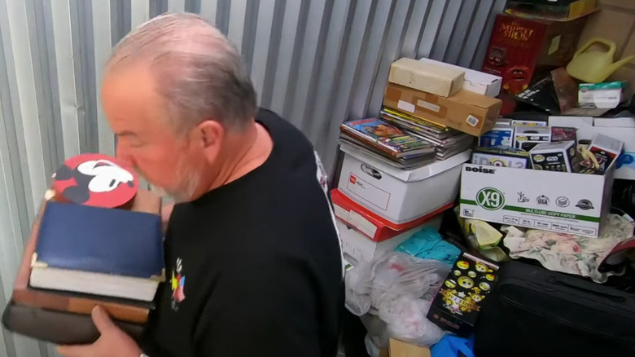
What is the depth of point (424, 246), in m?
1.746
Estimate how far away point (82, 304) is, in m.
0.776
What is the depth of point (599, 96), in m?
1.839
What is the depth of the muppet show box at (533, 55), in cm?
189.7
